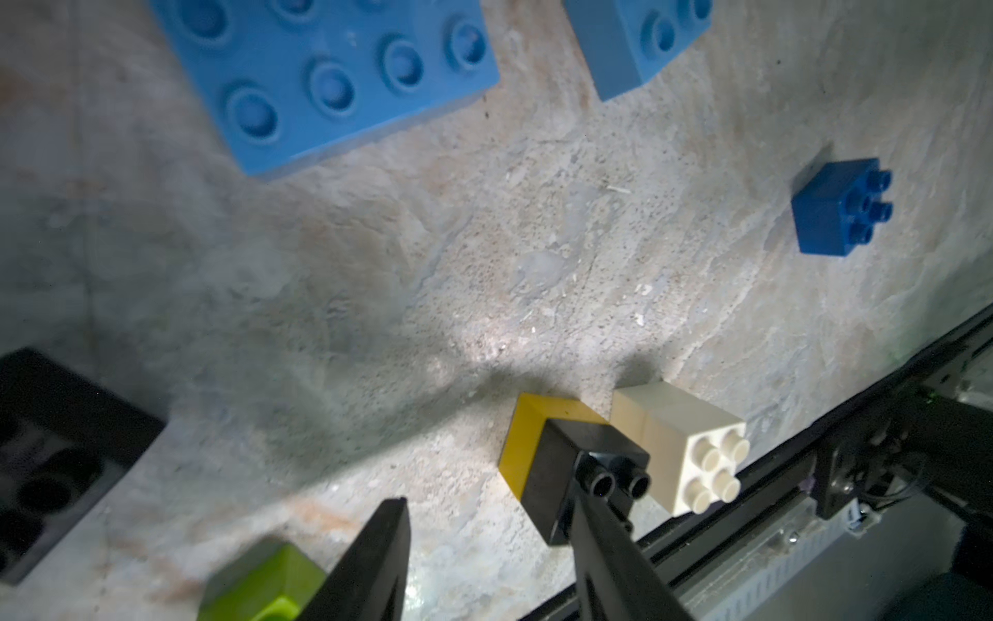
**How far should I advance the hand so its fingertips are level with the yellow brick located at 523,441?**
Around 3.2 cm to go.

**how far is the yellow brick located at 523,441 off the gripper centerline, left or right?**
It comes to 1.2 cm to the right.

